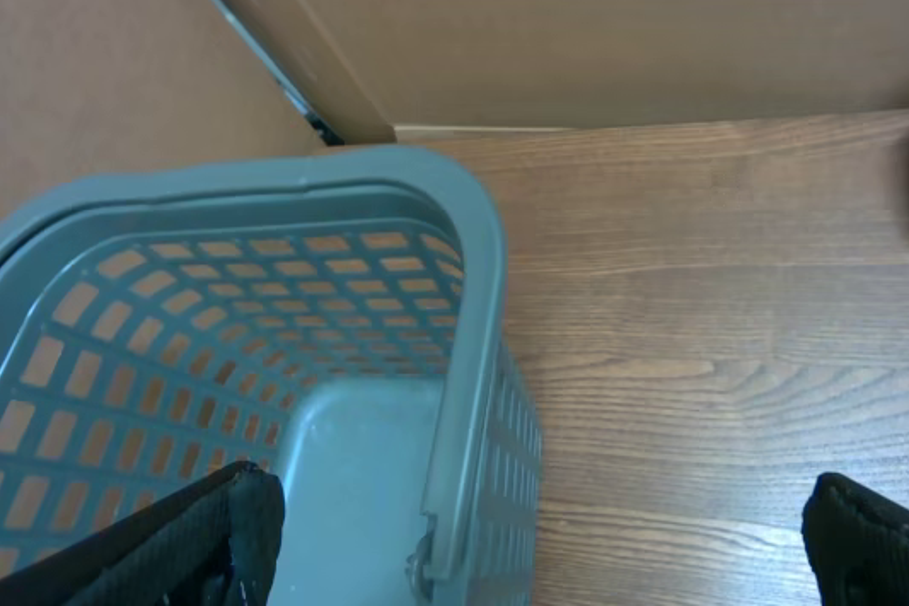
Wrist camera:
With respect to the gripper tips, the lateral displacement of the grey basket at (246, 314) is 20.4 cm to the left.
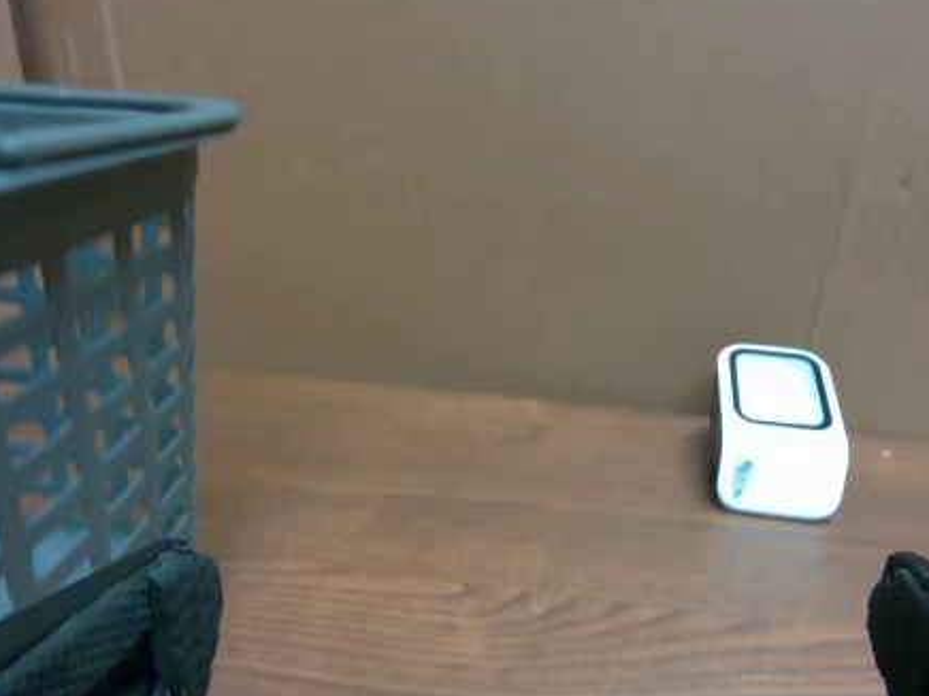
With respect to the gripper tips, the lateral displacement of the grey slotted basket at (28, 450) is 16.5 cm to the left.
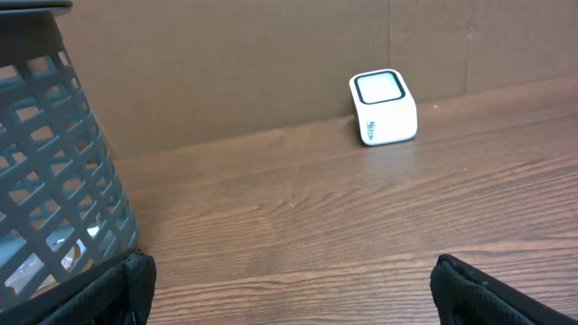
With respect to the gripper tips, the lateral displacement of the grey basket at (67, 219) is 18.3 cm to the left.
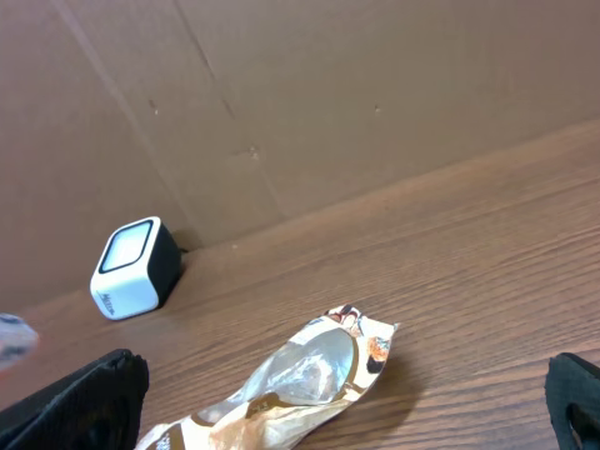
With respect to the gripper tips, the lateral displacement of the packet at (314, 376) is 2.7 cm to the left.
